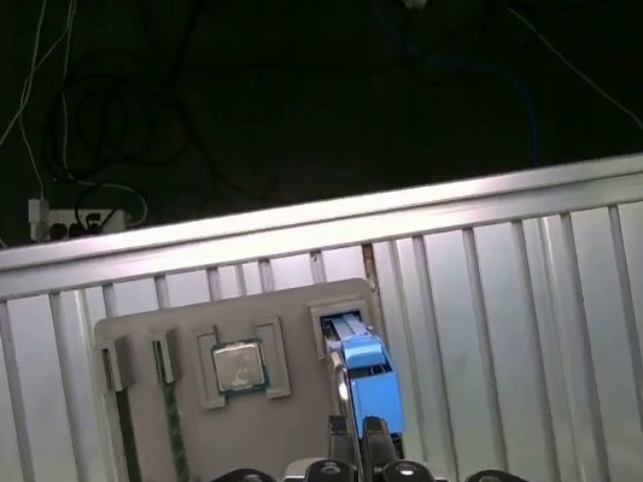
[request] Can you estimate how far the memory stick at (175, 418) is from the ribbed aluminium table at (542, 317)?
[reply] 28.9 cm.
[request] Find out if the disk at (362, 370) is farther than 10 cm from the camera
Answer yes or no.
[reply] Yes.
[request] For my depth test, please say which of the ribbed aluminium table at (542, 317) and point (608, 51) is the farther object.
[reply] Point (608, 51).
